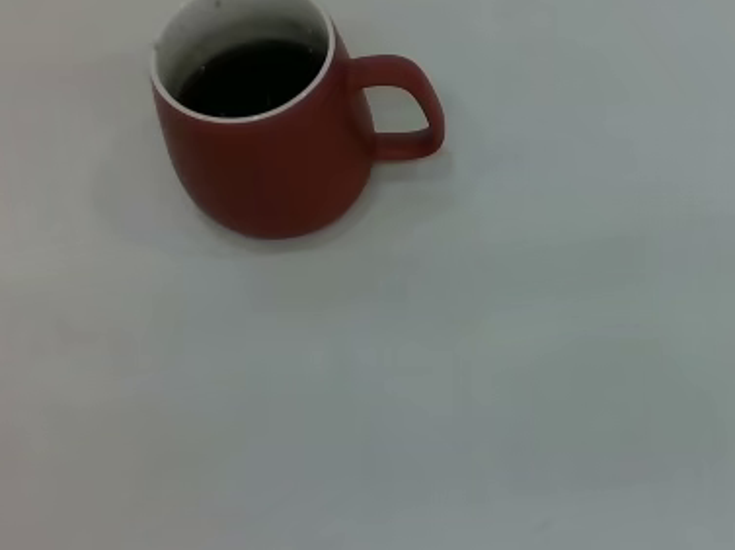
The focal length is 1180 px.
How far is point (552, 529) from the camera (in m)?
0.49
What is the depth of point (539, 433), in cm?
50.7
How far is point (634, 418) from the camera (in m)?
0.51
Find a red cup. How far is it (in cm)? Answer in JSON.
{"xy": [281, 172], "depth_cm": 51.2}
